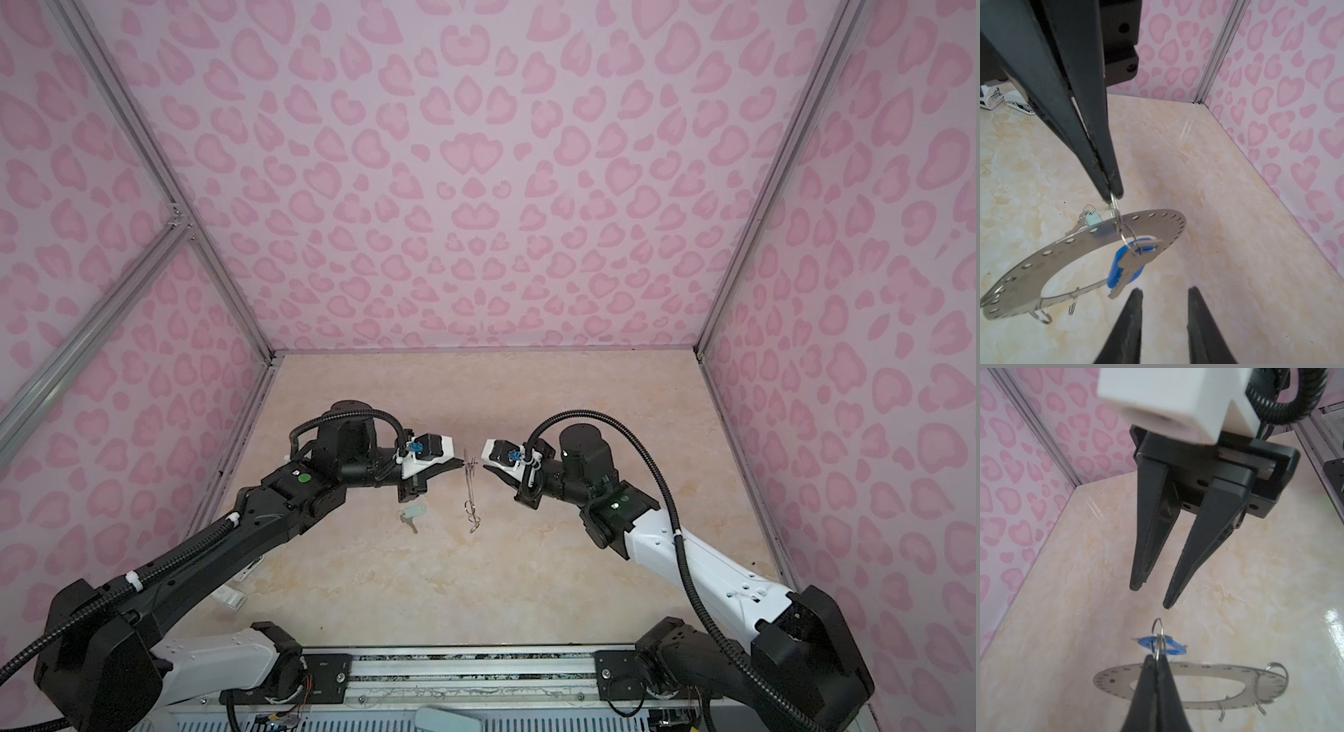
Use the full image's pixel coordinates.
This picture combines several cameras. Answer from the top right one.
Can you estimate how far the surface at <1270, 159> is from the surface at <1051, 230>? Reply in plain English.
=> The straight-line distance between the surface at <1051, 230> and the surface at <1270, 159> is 57.2 cm.
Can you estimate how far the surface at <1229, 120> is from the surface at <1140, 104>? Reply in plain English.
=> The straight-line distance between the surface at <1140, 104> and the surface at <1229, 120> is 31.7 cm.
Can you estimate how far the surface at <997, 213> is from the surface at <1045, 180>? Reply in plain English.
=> The straight-line distance between the surface at <1045, 180> and the surface at <997, 213> is 8.3 cm.
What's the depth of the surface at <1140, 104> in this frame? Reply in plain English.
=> Looking through the camera, the surface at <1140, 104> is about 62.8 cm away.
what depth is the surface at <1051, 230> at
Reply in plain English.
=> Looking through the camera, the surface at <1051, 230> is about 31.0 cm away.
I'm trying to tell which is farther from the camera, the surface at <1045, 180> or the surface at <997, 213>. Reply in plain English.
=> Comparing the surface at <1045, 180> with the surface at <997, 213>, the object at greater depth is the surface at <1045, 180>.
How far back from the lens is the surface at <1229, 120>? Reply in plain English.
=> The camera depth at the surface at <1229, 120> is 71.2 cm.
